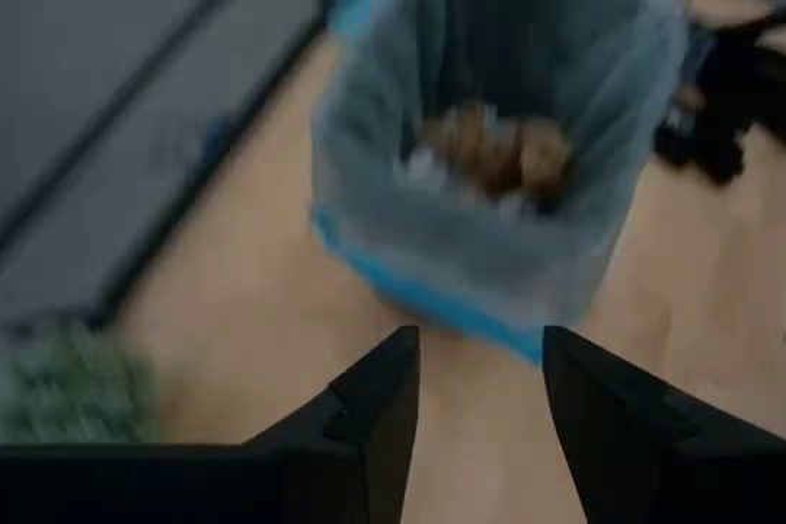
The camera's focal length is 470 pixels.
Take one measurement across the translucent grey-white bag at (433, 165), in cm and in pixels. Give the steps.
Actual size ≈ 18.2 cm
Edges: (313, 165), (642, 165)
Size in pixels = 642 − 313 = 329 px
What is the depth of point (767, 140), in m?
0.658
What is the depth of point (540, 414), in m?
0.490
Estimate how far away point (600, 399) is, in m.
0.076
